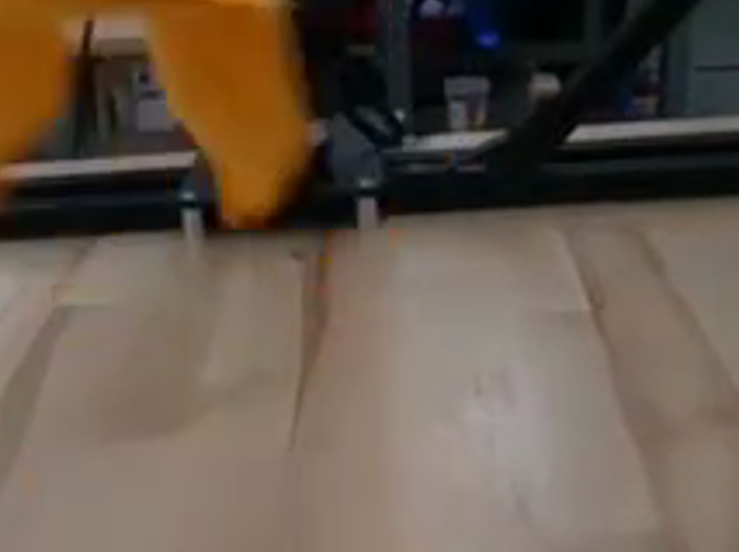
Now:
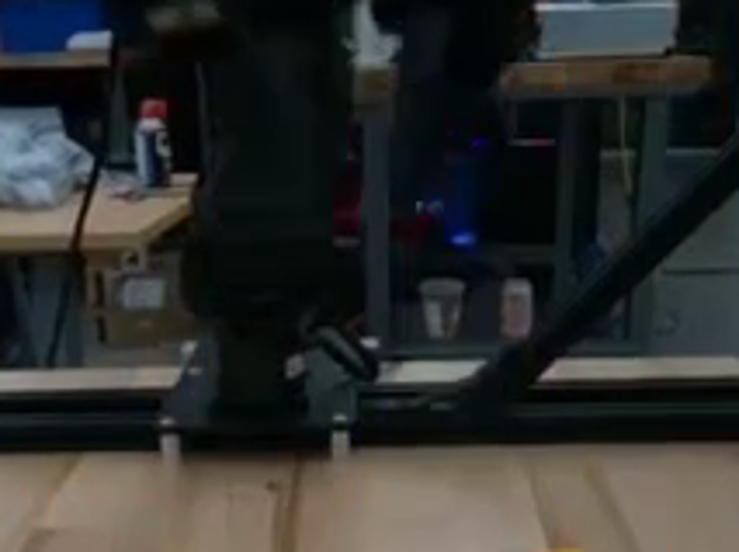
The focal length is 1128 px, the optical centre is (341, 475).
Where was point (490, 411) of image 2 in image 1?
[523, 170]
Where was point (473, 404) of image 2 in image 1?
[504, 163]
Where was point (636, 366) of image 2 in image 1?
[674, 125]
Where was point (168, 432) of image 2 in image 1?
[189, 206]
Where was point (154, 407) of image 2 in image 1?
[173, 186]
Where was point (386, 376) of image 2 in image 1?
[412, 146]
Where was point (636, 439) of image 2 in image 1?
[678, 195]
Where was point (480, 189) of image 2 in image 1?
out of view
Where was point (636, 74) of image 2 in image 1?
out of view
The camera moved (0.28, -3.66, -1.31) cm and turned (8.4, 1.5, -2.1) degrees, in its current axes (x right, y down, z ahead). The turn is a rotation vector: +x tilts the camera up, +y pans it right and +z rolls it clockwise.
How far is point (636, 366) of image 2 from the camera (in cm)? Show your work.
In image 1: (674, 125)
Lens distortion: small
Without the rotation = (674, 125) rotated by (-8.4, -1.5, 2.1) degrees = (641, 313)
Shift in y = 313 - 366 = -53 px
Pixels from centre = 313 - 475 = -162 px
Depth = (focal length * move down - pixels from centre * move ahead) / shift = (1128 * (-3.66) - (-162) * (-1.31)) / (-53) = (-4128.48 - 212.22) / (-53) = -4340.7 / (-53) = 81.9 cm
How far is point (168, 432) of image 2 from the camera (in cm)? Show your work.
In image 1: (189, 206)
Lens distortion: small
Without the rotation = (189, 206) rotated by (-8.4, -1.5, 2.1) degrees = (170, 370)
Shift in y = 370 - 432 = -62 px
Pixels from centre = 370 - 475 = -105 px
Depth = (focal length * move down - pixels from centre * move ahead) / shift = (1128 * (-3.66) - (-105) * (-1.31)) / (-62) = (-4128.48 - 137.55) / (-62) = -4266.03 / (-62) = 68.8 cm
